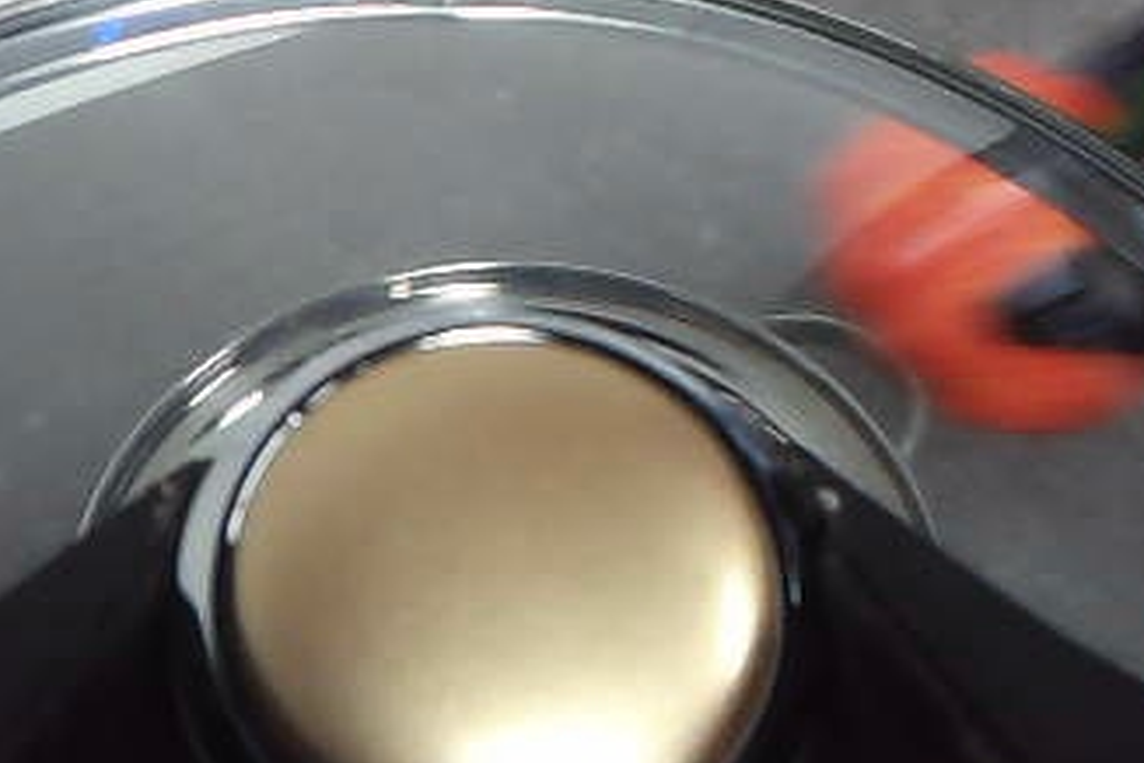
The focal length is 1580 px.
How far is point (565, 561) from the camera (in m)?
0.104
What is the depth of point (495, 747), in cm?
9.6
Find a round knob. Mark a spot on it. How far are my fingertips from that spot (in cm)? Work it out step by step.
Where the fingertips would meet: pixel (493, 505), depth ≈ 13.3 cm
Round knob: pixel (505, 568), depth ≈ 10.3 cm
Ahead = object depth - fingertip depth = 10.3 - 13.3 = -3.0 cm
Right of the fingertips ≈ 0.1 cm
Down from the fingertips ≈ -0.2 cm
Straight-line distance = √(ahead² + right² + down²) = √((-3.0)² + 0.1² + (-0.2)²) = 3.0 cm
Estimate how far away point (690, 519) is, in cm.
10.6
